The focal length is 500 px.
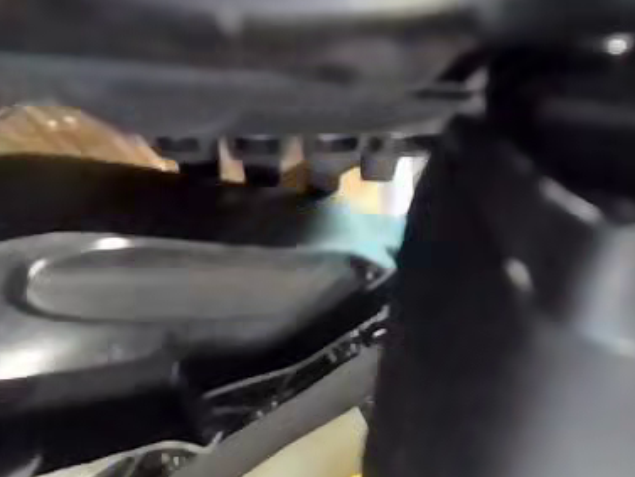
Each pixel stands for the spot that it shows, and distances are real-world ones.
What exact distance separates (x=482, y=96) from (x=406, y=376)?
0.120 ft

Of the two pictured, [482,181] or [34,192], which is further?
[34,192]

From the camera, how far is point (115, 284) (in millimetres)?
146

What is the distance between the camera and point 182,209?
0.358 feet

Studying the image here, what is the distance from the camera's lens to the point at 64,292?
14.5cm

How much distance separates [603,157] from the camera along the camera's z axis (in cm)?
4.7

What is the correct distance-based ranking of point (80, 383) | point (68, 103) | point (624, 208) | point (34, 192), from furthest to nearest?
point (80, 383) > point (34, 192) > point (68, 103) > point (624, 208)

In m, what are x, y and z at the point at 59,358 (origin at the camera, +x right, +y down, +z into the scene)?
(-0.089, 0.041, 0.175)

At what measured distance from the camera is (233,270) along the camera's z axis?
15.7cm

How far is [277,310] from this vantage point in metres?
0.193

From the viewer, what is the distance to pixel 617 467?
4.9 centimetres

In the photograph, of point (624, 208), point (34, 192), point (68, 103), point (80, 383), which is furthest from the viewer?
point (80, 383)

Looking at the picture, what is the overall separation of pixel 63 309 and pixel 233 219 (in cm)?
7.2

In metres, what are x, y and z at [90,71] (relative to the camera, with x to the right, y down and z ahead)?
(-0.028, -0.020, 0.061)

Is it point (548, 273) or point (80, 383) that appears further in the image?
point (80, 383)

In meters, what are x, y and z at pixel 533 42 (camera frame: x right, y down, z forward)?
(0.023, -0.021, 0.053)

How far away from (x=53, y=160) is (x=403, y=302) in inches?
3.14

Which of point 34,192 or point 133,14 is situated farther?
point 34,192

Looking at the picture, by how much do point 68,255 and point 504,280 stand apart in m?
0.114

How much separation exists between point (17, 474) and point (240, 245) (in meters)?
0.120

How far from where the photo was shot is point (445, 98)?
6.4cm

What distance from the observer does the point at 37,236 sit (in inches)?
3.76

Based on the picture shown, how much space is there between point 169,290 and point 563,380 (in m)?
0.128
